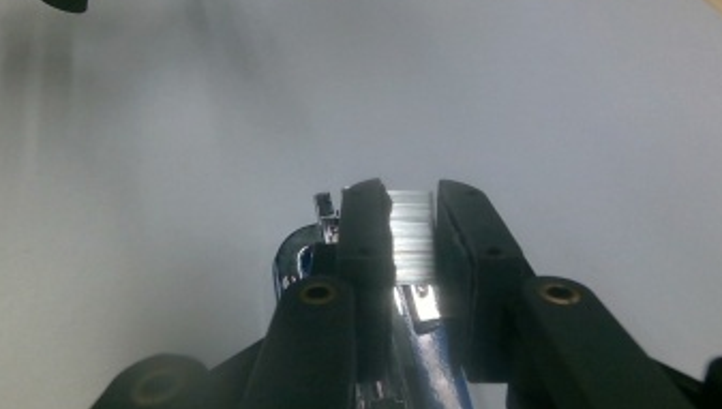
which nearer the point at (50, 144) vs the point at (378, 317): The point at (378, 317).
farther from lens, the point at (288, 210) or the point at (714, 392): The point at (288, 210).
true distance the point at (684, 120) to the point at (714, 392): 20.3 centimetres.
